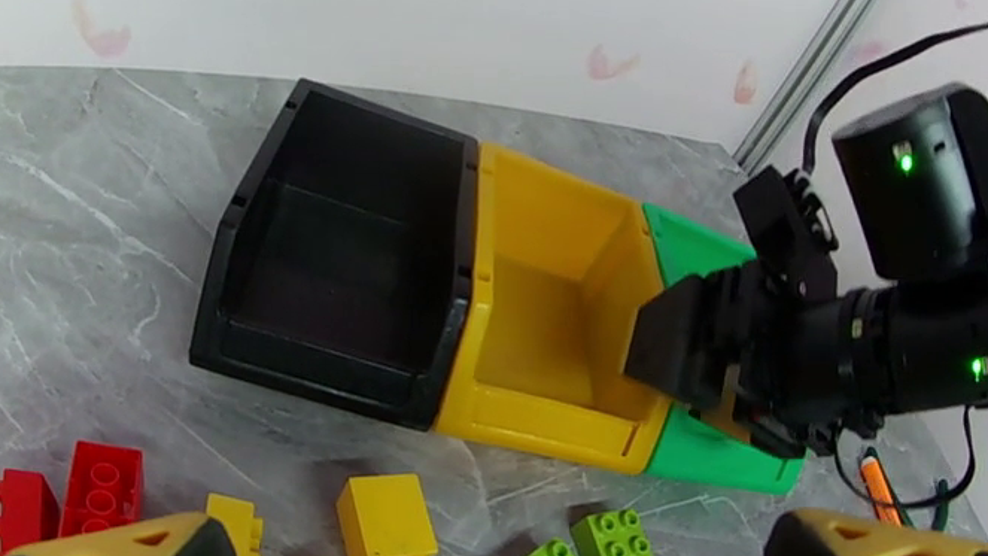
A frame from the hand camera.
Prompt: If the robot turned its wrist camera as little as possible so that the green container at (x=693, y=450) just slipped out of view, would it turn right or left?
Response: left

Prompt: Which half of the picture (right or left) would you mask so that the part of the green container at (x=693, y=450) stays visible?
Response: left

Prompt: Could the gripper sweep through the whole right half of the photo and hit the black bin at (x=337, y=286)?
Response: no

